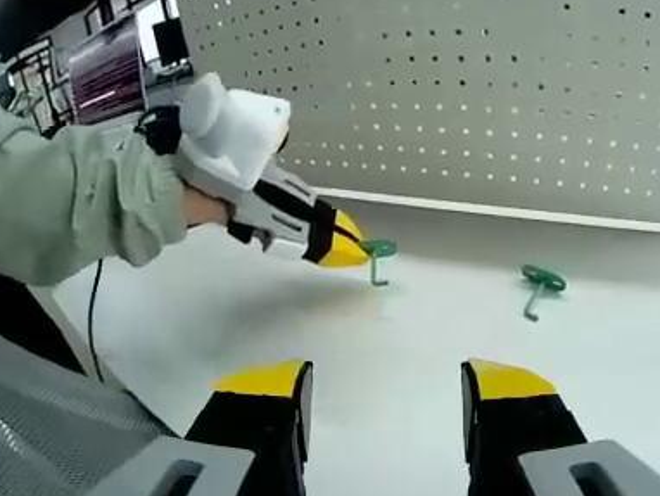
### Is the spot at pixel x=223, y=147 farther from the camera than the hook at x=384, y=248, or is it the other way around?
The hook at x=384, y=248

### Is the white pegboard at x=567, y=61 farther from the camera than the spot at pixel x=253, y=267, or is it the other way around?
The spot at pixel x=253, y=267

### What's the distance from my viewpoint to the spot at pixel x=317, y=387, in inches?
10.9 inches

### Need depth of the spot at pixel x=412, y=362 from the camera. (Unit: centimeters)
27.5 centimeters

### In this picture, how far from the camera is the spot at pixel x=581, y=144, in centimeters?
28.1 centimeters

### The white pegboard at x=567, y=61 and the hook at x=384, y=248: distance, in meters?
0.240 meters

